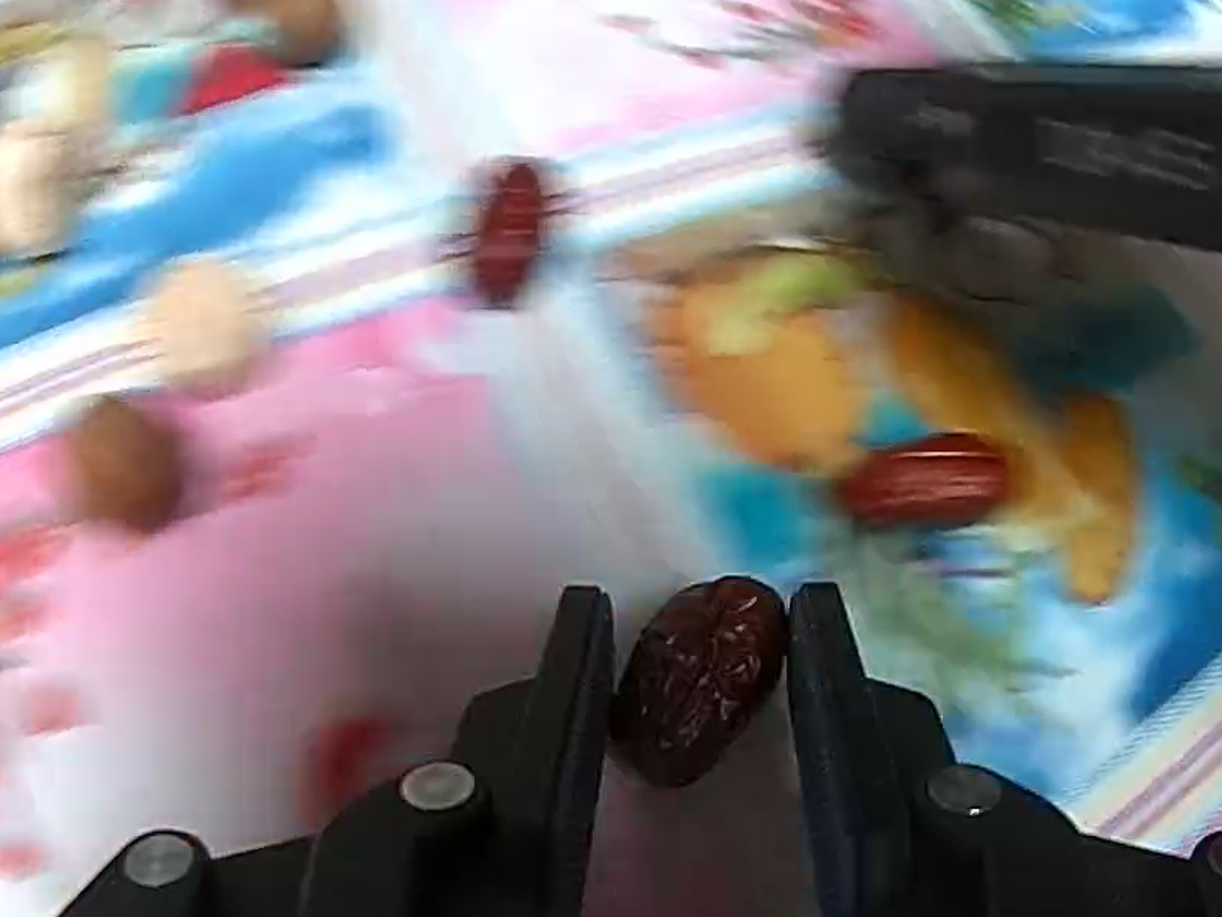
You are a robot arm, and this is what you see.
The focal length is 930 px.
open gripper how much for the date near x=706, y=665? 0.7 inches
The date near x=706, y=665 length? 1.2 inches
